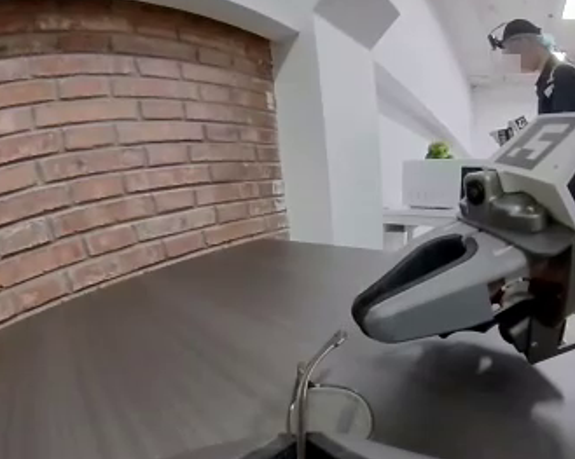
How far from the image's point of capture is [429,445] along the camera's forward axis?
0.340 feet

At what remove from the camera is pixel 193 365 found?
20.7 cm

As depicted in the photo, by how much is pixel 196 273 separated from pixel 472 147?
477.7cm

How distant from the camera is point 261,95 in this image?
916mm

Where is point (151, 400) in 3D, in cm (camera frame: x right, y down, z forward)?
(-11.0, 12.7, 16.4)

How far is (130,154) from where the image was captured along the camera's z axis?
60.1cm

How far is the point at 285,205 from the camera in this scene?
39.99 inches

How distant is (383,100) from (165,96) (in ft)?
4.566

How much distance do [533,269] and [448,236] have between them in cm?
6.5

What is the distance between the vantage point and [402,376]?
0.551 feet

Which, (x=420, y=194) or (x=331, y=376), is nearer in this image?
(x=331, y=376)

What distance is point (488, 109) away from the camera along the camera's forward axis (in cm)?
352.8

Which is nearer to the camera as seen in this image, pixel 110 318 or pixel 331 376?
pixel 331 376

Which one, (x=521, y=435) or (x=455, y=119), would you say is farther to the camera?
(x=455, y=119)

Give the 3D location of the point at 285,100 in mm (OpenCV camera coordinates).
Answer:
(-9, -460, 933)

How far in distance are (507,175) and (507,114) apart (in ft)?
15.992

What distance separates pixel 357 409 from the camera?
14.1 cm
